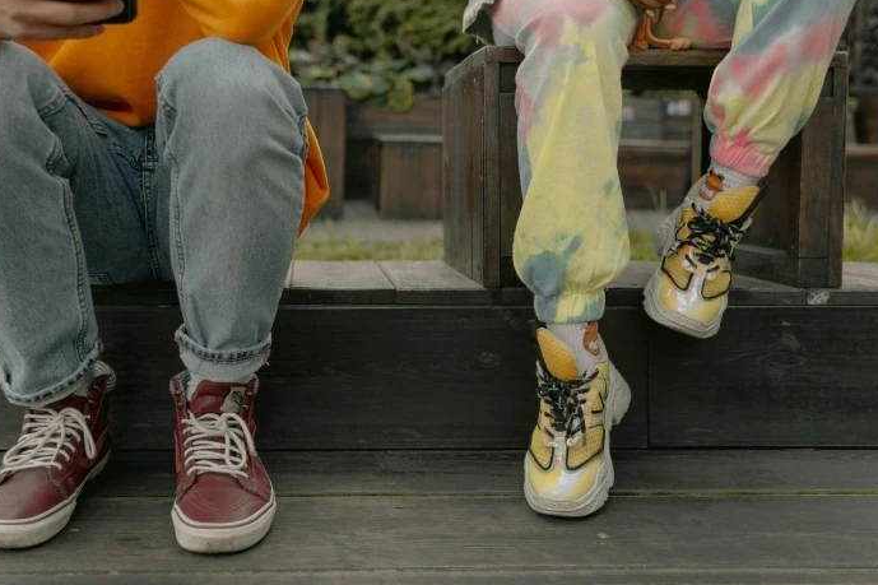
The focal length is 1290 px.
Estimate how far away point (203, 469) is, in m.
1.512
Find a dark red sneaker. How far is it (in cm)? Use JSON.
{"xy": [46, 469], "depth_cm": 152.2}
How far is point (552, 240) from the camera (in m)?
1.579
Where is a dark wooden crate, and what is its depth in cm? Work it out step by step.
Location: (496, 181)
Opposite edges: (446, 154), (840, 185)
Size in the image = √((840 - 446)² + (185 - 154)²) = 395 px
Physical size ≈ 55.4 cm
Distance from the camera = focal length × physical size / size in the image = 1290 × 55.4 / 395 = 180.9 cm
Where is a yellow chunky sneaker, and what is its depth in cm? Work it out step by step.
Location: (574, 430)
Opposite edges: (566, 514), (591, 323)
Size in the image = √((591 - 566)² + (514 - 323)²) = 193 px
Physical size ≈ 23.7 cm
Distance from the camera = focal length × physical size / size in the image = 1290 × 23.7 / 193 = 158.4 cm
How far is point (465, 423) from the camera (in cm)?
178.8
